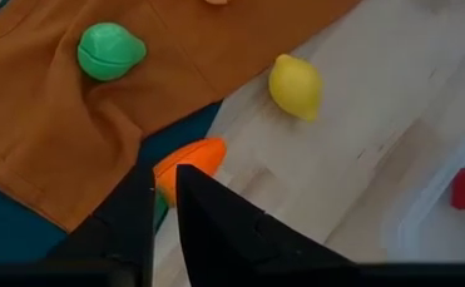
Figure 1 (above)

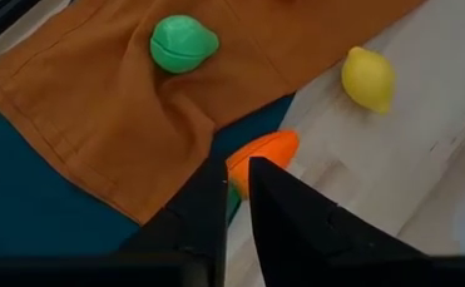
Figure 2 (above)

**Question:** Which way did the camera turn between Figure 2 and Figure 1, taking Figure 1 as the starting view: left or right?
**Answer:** left

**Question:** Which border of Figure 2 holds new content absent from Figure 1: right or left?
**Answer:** left

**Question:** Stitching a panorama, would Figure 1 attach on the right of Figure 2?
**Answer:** yes

